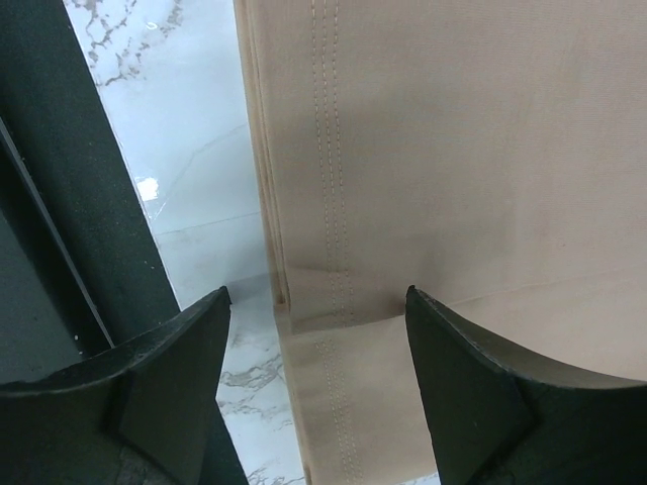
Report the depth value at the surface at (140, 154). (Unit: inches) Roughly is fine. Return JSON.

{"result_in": 5}

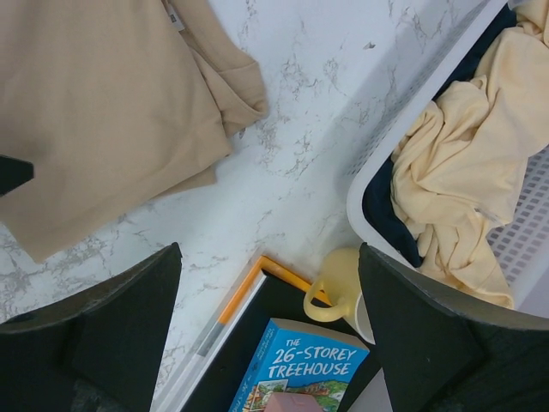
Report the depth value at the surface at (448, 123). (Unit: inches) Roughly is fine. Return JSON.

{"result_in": 13}

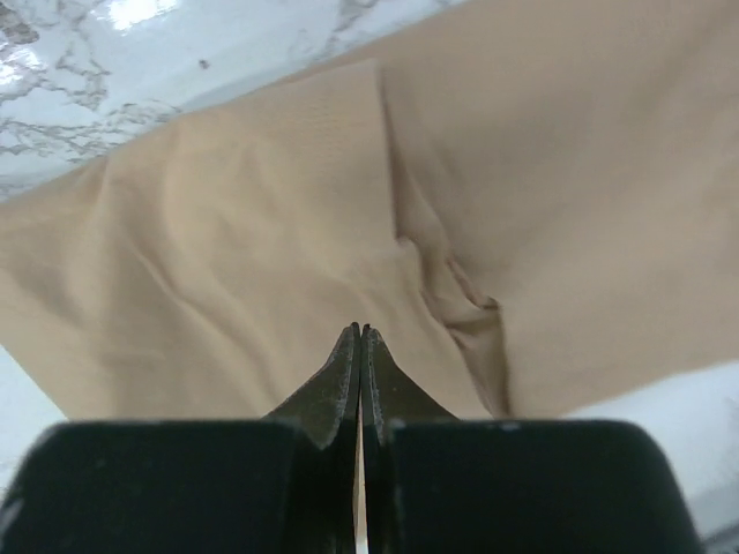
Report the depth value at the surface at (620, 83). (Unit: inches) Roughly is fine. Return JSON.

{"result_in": 9}

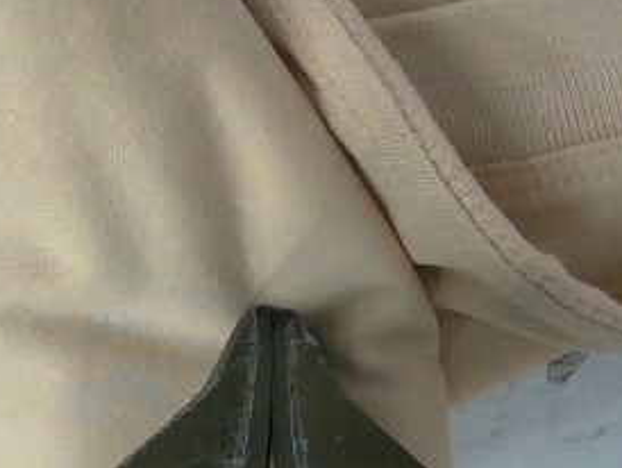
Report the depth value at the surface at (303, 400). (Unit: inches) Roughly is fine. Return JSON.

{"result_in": 4}

